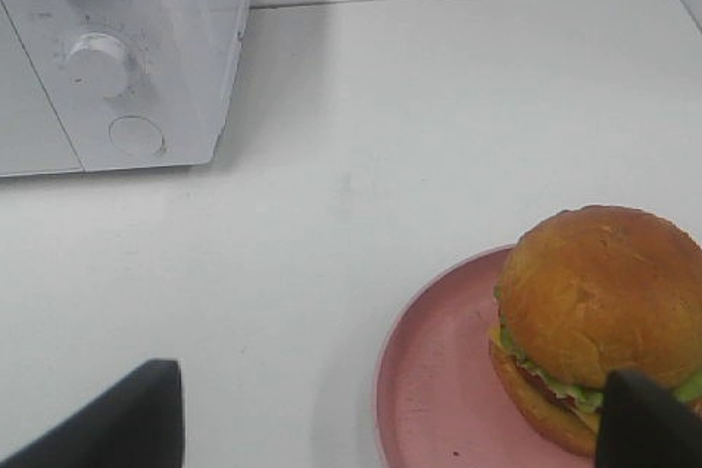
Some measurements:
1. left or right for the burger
Right
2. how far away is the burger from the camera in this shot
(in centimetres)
32.3 centimetres
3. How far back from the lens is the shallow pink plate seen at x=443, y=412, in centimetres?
39.0 centimetres
